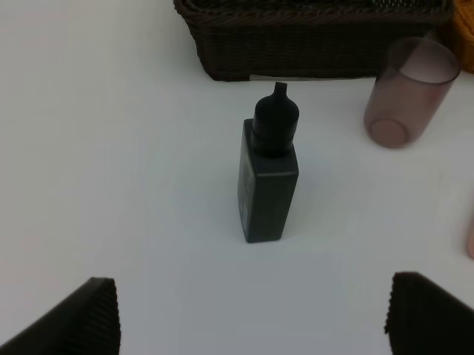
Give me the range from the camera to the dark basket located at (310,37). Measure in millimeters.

Roughly 486 millimeters.

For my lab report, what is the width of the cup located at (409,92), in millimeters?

Close to 64 millimeters.

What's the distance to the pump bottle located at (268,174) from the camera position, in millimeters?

That's 329 millimeters.

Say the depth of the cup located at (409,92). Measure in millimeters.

I'd estimate 426 millimeters.

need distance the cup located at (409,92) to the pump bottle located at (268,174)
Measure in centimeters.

They're about 18.6 centimeters apart.

